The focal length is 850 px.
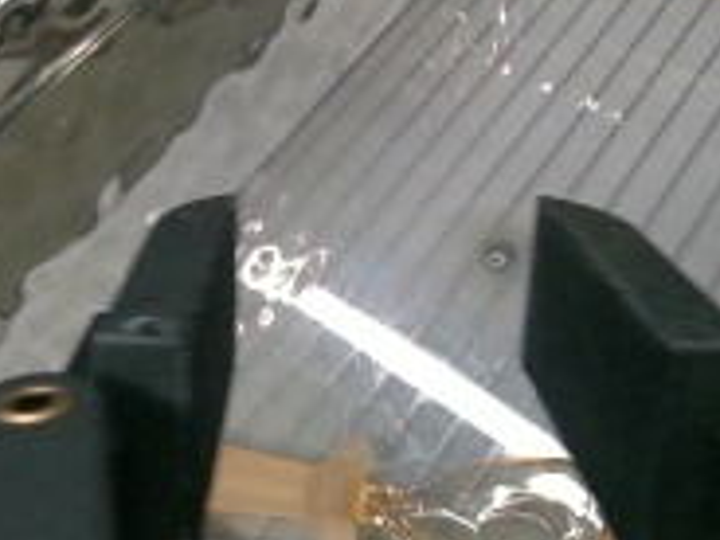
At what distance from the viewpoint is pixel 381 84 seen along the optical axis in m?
0.25

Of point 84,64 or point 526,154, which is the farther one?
point 526,154

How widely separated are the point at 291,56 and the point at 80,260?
0.08 metres

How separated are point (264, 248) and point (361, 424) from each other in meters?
0.06

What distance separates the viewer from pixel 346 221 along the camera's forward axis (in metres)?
0.23

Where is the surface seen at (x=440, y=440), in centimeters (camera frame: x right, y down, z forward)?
(1.8, 3.8, 19.6)

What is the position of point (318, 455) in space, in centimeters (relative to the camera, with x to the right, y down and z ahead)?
(-1.0, 4.2, 19.8)

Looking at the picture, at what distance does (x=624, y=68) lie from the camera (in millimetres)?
241

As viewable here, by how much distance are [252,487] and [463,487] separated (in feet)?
0.15

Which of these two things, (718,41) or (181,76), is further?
(718,41)

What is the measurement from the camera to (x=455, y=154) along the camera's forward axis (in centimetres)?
23.5

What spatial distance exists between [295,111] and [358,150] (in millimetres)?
23

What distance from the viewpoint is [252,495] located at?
0.605 ft

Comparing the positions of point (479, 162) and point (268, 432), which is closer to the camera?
point (268, 432)

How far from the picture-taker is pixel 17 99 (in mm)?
171

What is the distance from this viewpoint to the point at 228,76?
21.6 cm

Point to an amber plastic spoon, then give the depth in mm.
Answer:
(463,518), 187 mm

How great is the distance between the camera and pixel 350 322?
21.4 centimetres
